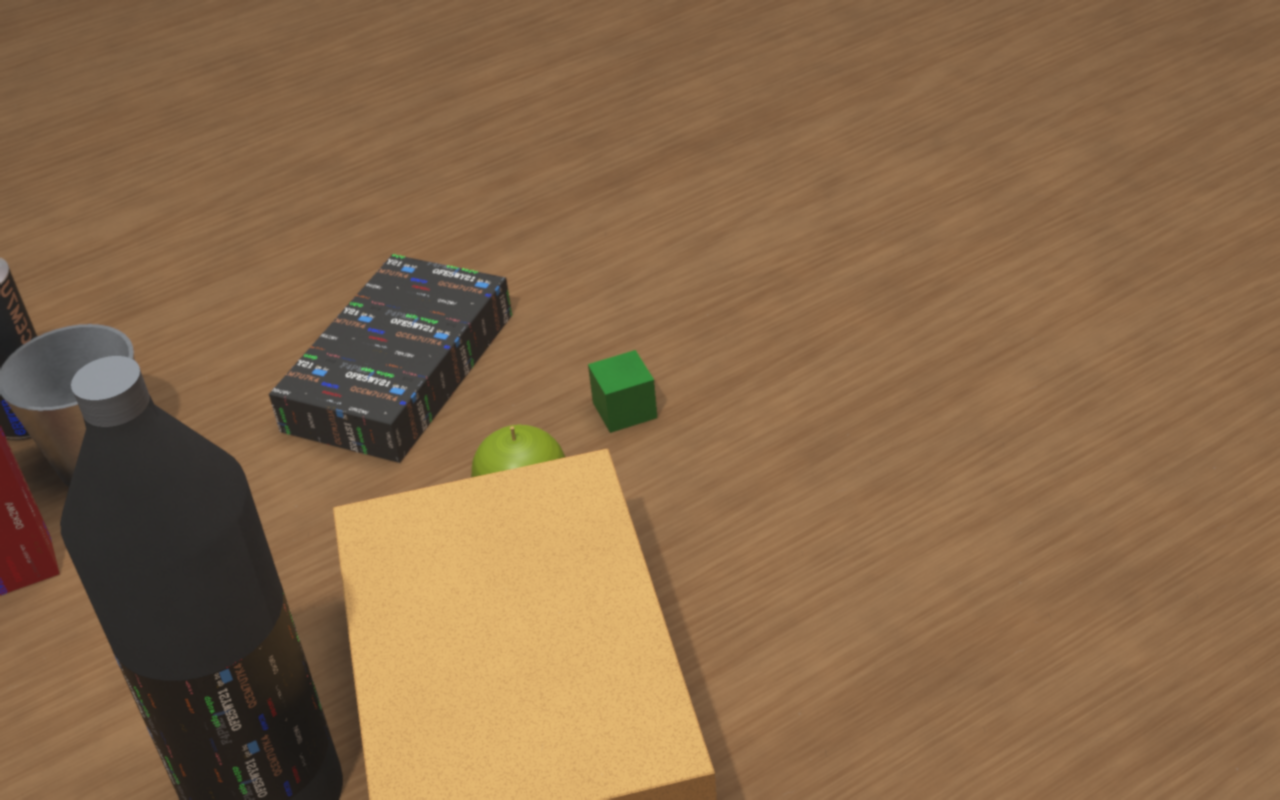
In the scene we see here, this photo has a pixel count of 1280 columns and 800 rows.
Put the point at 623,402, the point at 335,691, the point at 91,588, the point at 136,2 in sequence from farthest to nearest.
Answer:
1. the point at 136,2
2. the point at 623,402
3. the point at 335,691
4. the point at 91,588

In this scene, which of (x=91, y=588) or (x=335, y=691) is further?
(x=335, y=691)

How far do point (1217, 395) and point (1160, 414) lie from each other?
0.046 metres

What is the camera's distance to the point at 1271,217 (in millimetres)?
1247

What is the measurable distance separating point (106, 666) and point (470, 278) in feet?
1.284

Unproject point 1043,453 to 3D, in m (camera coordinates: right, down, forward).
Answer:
(0.271, 0.036, 1.068)

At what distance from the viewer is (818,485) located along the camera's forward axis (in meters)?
1.060

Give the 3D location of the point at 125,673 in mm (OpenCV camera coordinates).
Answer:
(-255, 136, 789)

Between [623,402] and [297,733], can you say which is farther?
[623,402]

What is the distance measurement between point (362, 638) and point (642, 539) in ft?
0.731

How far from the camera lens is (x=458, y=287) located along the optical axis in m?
1.193

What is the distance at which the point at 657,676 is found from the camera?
84.5cm

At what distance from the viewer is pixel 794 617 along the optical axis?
0.976 m

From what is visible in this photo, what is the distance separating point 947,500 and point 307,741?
44.1 centimetres

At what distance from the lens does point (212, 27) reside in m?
1.624

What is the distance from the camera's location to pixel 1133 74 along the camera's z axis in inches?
56.03

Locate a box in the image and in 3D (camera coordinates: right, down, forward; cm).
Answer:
(392, 357), at (-17.7, -3.0, 113.6)

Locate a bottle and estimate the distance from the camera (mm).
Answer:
(192, 600), 741 mm

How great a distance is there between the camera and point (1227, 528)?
1.004m
